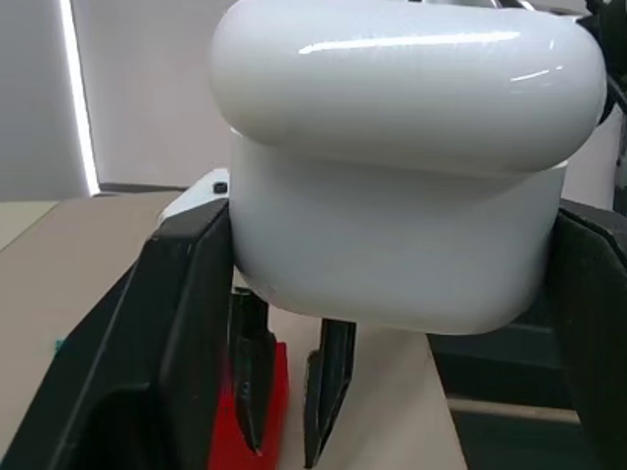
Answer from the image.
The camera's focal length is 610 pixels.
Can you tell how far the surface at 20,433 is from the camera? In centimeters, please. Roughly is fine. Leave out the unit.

6

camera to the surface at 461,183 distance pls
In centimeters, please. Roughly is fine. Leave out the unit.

8

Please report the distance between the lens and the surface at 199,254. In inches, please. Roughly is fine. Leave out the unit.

3

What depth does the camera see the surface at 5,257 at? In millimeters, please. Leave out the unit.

544

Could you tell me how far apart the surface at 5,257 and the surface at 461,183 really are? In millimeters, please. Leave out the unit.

547

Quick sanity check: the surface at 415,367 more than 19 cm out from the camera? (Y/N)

Y

